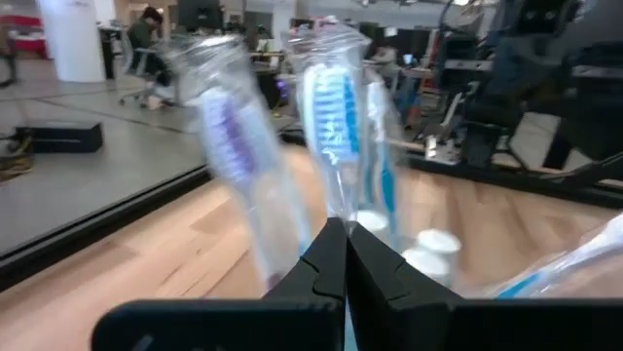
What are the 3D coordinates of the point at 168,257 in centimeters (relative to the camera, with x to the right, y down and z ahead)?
(-16.3, 8.9, 35.2)

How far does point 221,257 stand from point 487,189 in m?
0.480

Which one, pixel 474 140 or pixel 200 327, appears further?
pixel 474 140

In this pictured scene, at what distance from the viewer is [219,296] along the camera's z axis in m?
0.299

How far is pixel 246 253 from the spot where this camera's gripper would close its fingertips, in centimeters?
29.2

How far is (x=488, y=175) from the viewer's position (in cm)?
57.3

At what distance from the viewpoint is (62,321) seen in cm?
25.6

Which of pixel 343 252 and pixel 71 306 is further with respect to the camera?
pixel 71 306

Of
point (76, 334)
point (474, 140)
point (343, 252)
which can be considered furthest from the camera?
point (474, 140)

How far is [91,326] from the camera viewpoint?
0.255 m

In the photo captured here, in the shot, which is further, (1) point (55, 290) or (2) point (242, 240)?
(2) point (242, 240)

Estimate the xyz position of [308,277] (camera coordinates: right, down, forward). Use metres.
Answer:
(-0.001, 0.021, 0.066)

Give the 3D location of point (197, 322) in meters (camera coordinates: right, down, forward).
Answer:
(-0.013, 0.016, 0.035)

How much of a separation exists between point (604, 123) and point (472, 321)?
446 mm

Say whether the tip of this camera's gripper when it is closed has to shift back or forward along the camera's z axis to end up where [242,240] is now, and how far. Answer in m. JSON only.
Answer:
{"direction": "forward", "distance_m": 0.297}

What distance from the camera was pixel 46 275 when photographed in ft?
0.990

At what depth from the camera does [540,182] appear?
0.552 m

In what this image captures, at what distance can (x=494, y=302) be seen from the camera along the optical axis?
35 millimetres

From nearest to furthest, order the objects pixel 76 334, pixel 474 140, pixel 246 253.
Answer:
pixel 76 334 → pixel 246 253 → pixel 474 140

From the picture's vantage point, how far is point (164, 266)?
0.336 metres

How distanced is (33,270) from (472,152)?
617 millimetres

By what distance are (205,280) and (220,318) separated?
0.316m

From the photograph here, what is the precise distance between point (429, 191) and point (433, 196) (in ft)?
0.064

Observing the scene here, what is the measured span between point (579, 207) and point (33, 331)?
742 millimetres

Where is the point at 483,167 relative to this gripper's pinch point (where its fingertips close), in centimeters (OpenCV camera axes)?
(29.5, -4.0, 45.7)

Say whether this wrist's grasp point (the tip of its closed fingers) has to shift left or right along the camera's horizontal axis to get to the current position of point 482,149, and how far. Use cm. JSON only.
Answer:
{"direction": "right", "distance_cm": 28.0}

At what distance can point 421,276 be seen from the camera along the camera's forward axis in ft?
0.219
